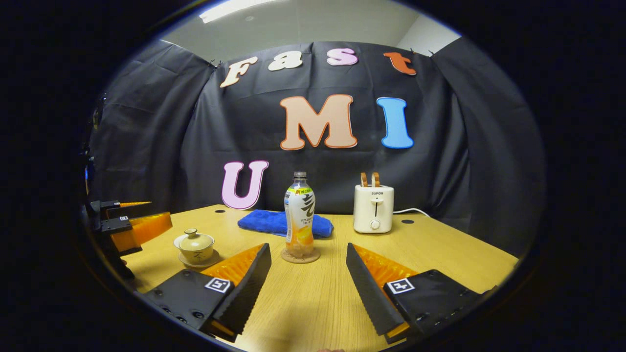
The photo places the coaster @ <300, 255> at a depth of 12 inches.
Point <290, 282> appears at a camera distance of 9 inches.
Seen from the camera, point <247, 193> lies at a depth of 30 inches.
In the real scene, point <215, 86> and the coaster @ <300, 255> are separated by 54 inches, point to point.
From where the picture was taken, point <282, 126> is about 30 inches away.
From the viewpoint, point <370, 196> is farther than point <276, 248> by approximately 3 inches.
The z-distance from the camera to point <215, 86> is 33 inches.
